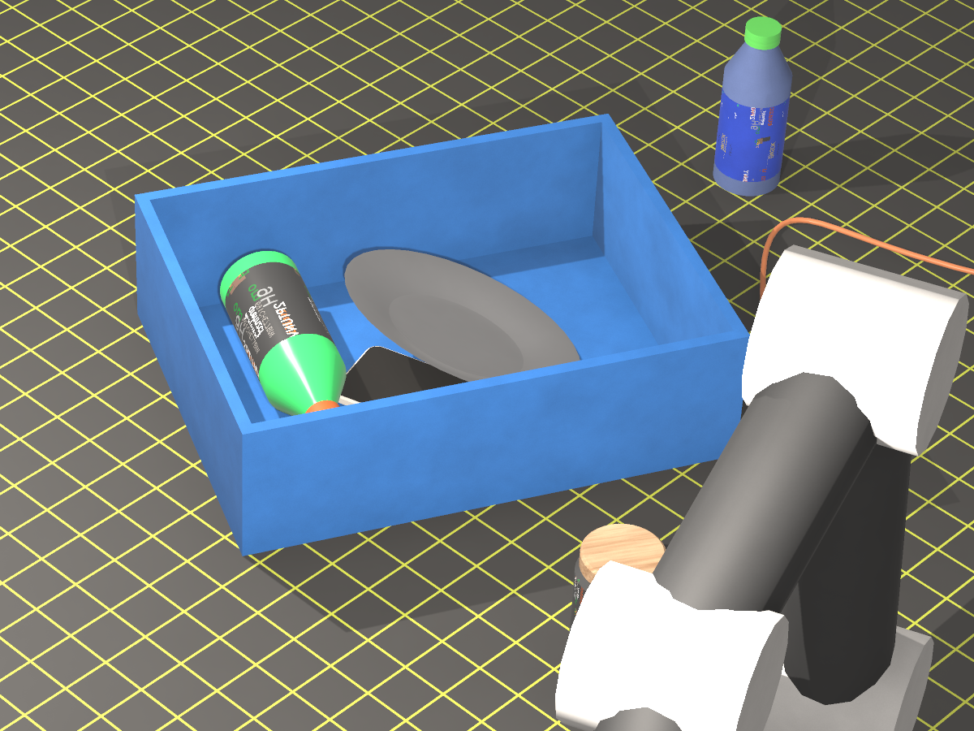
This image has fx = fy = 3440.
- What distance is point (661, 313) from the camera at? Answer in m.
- 2.75 metres
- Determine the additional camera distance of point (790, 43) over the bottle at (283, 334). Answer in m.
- 0.46 metres
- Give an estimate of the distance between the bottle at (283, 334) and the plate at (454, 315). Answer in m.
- 0.16 metres
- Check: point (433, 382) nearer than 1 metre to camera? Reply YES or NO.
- NO
